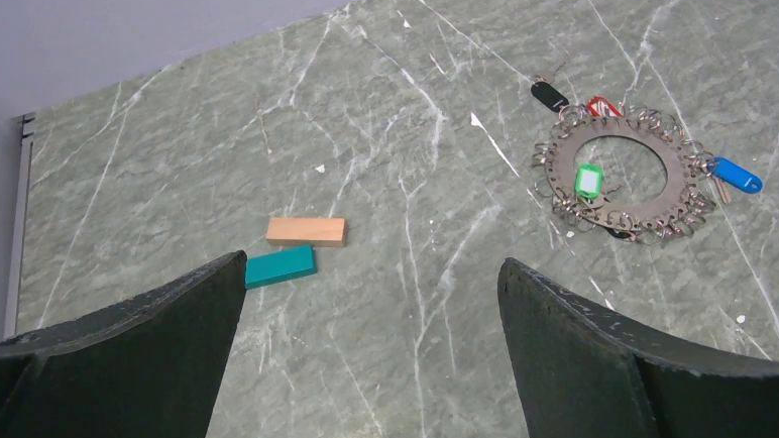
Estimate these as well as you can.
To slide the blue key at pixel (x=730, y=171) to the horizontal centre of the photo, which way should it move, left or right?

Left

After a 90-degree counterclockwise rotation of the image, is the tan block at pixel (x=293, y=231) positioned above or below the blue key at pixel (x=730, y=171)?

Below

